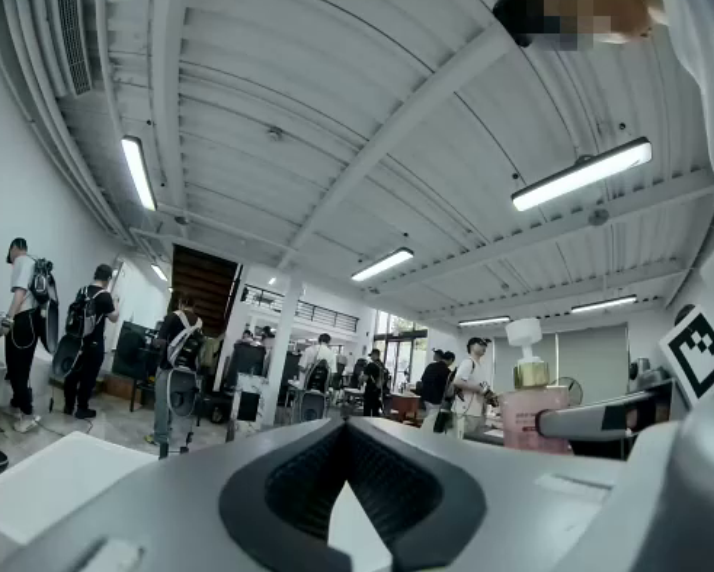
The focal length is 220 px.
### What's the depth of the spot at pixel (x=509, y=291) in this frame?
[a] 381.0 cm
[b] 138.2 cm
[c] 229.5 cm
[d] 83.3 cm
a

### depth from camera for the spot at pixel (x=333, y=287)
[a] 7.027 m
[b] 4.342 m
b

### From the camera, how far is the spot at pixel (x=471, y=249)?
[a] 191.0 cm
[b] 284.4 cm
b

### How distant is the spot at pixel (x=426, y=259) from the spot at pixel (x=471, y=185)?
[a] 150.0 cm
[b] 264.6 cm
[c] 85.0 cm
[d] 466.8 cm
a

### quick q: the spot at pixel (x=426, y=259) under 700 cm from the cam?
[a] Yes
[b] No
a

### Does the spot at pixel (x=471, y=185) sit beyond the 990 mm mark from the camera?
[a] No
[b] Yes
b

